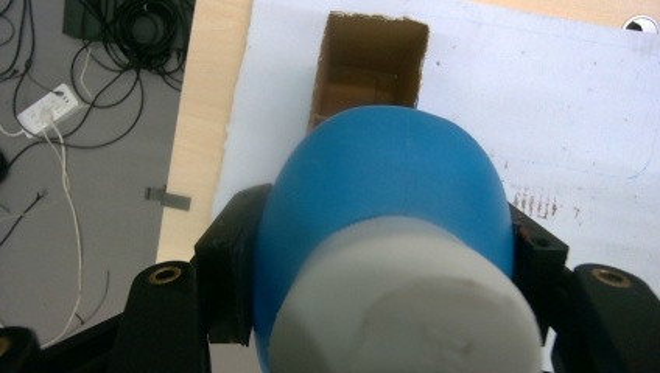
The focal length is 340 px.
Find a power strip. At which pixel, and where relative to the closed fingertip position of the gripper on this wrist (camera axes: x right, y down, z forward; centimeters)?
(47, 117), offset (-100.0, -25.1, 106.0)

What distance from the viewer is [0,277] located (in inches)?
47.49

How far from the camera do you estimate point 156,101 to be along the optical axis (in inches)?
45.52

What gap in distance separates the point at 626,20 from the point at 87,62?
1446mm

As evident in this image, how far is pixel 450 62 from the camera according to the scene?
47.9cm

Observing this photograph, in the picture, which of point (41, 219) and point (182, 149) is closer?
point (182, 149)

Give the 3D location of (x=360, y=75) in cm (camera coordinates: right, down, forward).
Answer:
(4.2, -15.8, 47.8)

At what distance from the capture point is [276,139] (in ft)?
1.626

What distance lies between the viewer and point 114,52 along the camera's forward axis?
1140 mm

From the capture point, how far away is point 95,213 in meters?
1.191

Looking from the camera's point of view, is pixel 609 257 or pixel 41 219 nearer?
pixel 609 257

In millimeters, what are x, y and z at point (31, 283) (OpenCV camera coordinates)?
(-1073, 349, 1206)

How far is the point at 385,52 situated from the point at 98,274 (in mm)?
1287

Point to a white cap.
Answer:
(403, 303)

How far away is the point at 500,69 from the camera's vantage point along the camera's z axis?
0.477m

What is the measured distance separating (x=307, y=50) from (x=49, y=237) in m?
1.262

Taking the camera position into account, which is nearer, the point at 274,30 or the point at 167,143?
the point at 274,30

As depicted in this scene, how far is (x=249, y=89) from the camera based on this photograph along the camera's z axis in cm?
49.5

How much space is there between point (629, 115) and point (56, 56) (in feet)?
5.163
